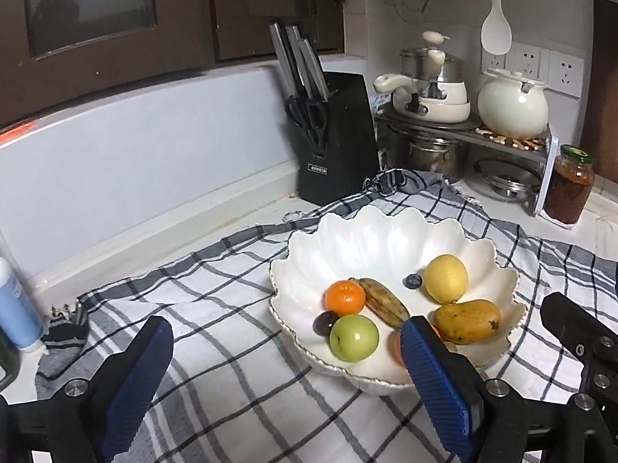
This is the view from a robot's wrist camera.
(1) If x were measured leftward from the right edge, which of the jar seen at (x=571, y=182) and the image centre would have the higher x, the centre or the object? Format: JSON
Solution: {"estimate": "the centre"}
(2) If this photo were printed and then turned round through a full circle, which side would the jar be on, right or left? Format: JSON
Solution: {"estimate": "right"}
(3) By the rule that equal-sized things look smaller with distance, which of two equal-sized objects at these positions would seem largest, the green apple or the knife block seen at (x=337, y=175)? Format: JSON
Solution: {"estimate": "the green apple"}
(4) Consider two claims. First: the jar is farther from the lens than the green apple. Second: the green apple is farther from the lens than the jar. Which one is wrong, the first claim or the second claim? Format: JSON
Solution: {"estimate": "the second claim"}
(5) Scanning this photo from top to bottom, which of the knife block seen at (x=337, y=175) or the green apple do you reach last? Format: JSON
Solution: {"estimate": "the green apple"}
